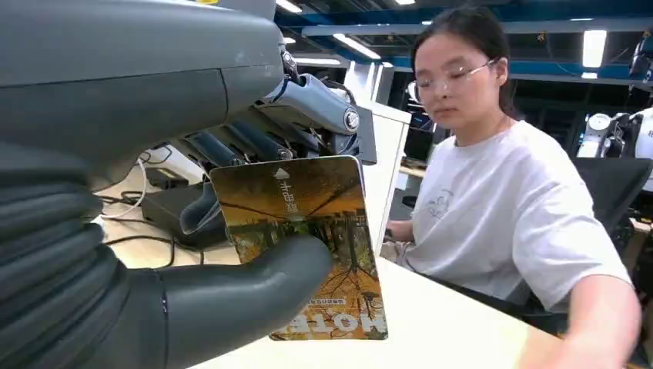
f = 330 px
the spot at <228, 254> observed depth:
47.5 cm
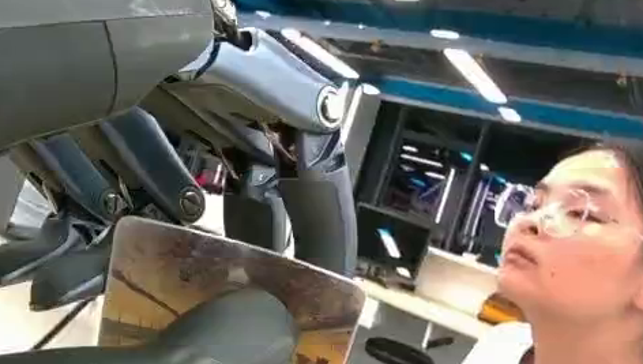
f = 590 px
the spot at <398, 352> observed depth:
252.3 cm
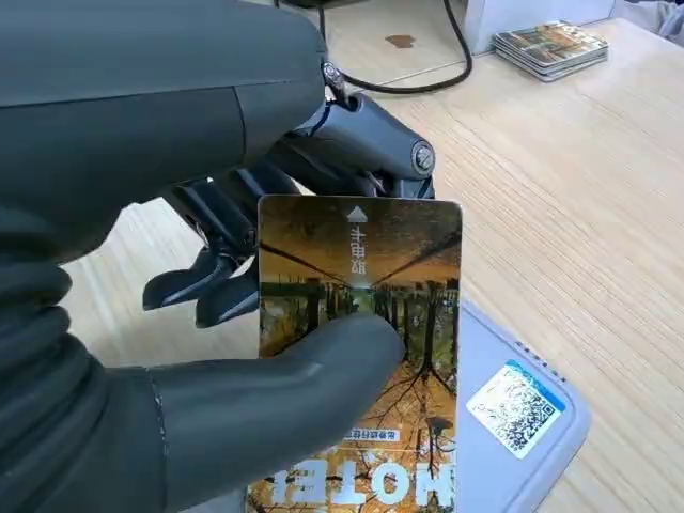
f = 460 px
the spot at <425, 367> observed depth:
11.1 cm
